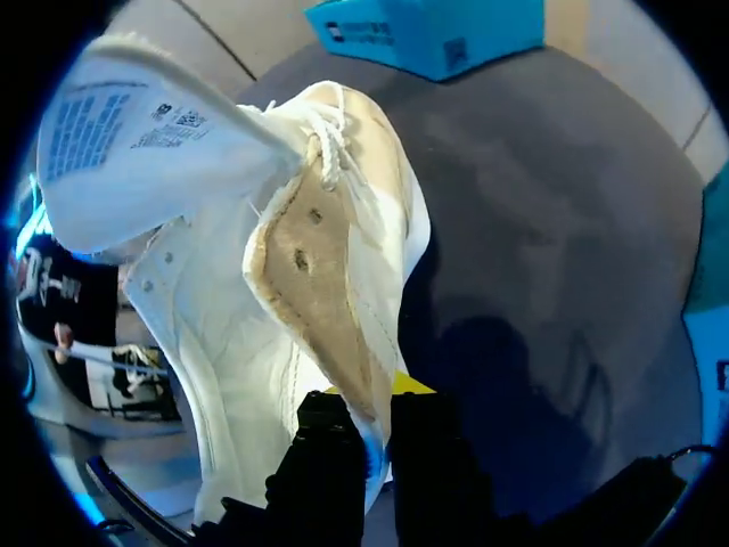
I need to know: is the point at 452,264 over 300 millimetres from the camera? Answer: No
The point at 455,284 and the point at 452,264: distance (millimeters)? Answer: Approximately 15 millimetres
How far into the scene is the point at 486,398, counting from the camera (millimeters)? Answer: Approximately 149 millimetres
Depth reading at the point at 537,205 (millimeters)? Answer: Approximately 166 millimetres
i need the depth for the point at 455,284
(Unit: millimeters) Answer: Approximately 176 millimetres
By how much does the camera's distance to the point at 445,194 exceed its distance to the point at 444,372 (millimeters)? Answer: Approximately 30 millimetres
Range to the point at 580,212 (millimeters)? Answer: Approximately 151 millimetres
Taking depth into account, what's the distance between the point at 537,205 and the point at 486,398 (millimeters)? Answer: Approximately 161 millimetres
